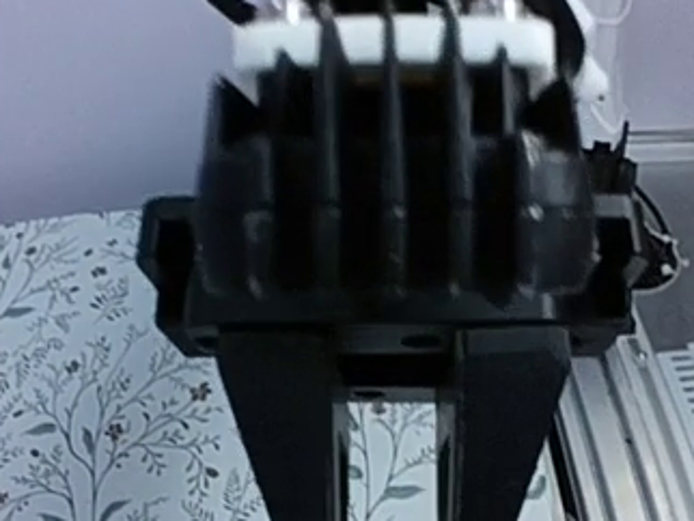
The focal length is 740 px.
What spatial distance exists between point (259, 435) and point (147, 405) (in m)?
0.463

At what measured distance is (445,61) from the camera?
4.29 inches

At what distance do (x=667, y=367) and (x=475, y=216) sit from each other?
495 millimetres

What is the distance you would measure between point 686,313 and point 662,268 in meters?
0.057

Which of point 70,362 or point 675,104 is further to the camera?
point 675,104

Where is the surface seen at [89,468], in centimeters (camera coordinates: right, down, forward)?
(-19.5, 15.5, 51.7)

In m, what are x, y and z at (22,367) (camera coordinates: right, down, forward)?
(-0.289, 0.092, 0.607)

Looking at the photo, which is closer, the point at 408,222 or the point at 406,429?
the point at 408,222

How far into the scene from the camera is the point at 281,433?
128 mm

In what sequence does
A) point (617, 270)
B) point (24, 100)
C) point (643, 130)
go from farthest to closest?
1. point (643, 130)
2. point (24, 100)
3. point (617, 270)

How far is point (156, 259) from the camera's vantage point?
14.2cm

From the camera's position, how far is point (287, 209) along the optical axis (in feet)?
0.372

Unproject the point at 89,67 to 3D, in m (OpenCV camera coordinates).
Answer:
(-0.272, -0.208, 0.734)

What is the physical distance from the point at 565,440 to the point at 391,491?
13.3cm

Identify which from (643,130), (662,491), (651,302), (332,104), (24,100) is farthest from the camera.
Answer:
(643,130)

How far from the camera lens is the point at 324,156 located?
0.357 ft

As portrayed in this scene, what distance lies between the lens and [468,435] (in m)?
0.124

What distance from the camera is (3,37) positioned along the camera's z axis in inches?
27.80

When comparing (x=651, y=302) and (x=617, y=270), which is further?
(x=651, y=302)

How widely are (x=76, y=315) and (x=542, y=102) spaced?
613 millimetres

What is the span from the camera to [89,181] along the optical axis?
82.4cm

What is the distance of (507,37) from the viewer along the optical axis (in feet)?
0.360
